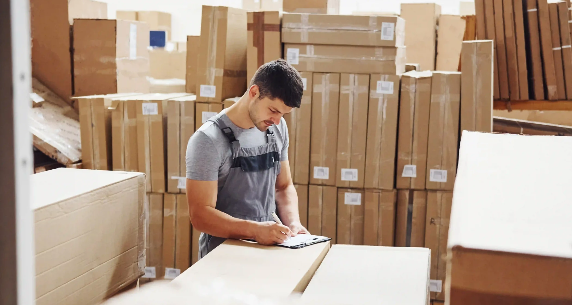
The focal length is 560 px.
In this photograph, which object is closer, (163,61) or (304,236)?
(304,236)

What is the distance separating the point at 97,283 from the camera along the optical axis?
5.96 feet

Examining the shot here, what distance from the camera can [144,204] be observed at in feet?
6.94

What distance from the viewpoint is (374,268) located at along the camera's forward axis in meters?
1.75

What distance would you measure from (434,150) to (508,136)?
1837 mm

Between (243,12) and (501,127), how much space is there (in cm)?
231

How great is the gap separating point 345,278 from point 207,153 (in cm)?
85

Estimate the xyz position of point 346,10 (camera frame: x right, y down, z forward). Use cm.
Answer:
(85, -201, 802)

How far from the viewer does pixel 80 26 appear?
444 cm

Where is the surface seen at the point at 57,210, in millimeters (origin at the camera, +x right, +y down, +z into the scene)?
(-662, 166, 1593)

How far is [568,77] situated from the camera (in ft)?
13.7

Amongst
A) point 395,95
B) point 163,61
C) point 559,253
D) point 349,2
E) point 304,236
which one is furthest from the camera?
point 349,2

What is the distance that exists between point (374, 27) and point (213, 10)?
1.07 m

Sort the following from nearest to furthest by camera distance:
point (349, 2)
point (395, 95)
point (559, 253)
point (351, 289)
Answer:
point (559, 253), point (351, 289), point (395, 95), point (349, 2)

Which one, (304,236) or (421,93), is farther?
(421,93)

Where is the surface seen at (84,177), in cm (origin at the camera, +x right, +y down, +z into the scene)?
(-71, 9, 195)

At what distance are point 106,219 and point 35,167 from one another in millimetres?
2271

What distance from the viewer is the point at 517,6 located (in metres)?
4.12

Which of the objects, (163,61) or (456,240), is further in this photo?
(163,61)

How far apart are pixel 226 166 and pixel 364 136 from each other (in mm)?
1615

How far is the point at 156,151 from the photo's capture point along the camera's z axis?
3.85 m

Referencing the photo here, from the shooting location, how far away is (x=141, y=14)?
768 centimetres

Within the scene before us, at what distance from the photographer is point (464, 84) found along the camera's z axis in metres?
3.64
